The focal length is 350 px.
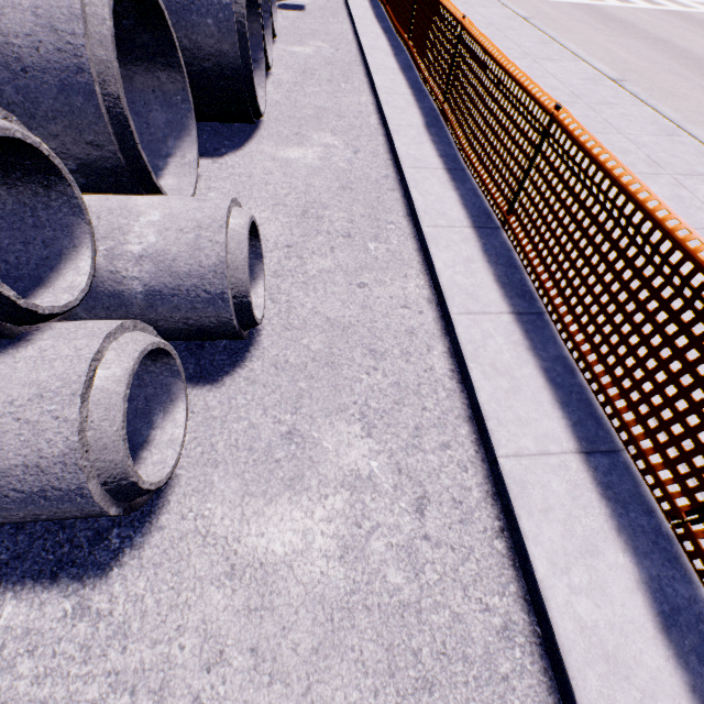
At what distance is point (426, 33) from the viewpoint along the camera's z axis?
20.9ft

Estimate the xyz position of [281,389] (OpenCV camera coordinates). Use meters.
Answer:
(-0.53, 0.29, 2.65)

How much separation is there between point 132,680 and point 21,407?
1387 millimetres

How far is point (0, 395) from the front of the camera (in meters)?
1.48

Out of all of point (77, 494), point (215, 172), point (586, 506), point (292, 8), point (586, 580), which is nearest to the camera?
point (77, 494)

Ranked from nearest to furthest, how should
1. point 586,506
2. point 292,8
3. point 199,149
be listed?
point 586,506 → point 199,149 → point 292,8

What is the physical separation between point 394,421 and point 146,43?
452 cm

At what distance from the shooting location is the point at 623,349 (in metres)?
2.92

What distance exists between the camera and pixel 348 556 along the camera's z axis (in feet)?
6.68

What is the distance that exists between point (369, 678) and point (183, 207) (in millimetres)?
2878

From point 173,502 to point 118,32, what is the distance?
4.50 meters

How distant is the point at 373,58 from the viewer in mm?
7043

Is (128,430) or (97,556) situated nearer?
(97,556)

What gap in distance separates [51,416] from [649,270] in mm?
4890

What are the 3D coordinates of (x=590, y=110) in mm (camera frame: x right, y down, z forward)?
(4141, -4199, 6121)

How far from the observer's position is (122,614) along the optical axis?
5.96 ft

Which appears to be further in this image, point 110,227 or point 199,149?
point 199,149

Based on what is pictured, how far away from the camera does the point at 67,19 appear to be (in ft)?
7.54

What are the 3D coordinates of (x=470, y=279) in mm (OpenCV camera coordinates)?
(1110, -676, 3303)

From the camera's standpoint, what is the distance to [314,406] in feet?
8.48

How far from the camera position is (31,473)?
1485mm

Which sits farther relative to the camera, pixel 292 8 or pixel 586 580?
pixel 292 8

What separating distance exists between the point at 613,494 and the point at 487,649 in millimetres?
1194
